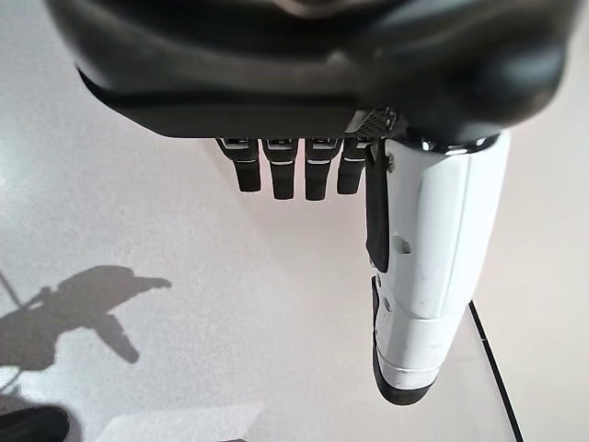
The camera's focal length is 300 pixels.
Work out how far point x=79, y=414 is from the camera's viewpoint. Answer in metres. -> 0.450
If I'm looking through this camera, how far away is point x=347, y=291? Answer in metres. -> 0.990
What's the distance from my viewpoint to point x=101, y=212? Answer in metres. -> 0.586
quick q: point x=337, y=206 under 2 meters from the cam? (Y/N) -> Y
please estimate depth for point x=548, y=389
Answer in metres. -> 1.169
From the camera, how far is point x=292, y=418? Answer in metres. -> 0.675
i need the depth for point x=331, y=224
Answer in metres. -> 1.099
Roughly how far is point x=548, y=389 from point x=331, y=224 in the actual scene? Answer in metres. -> 1.074
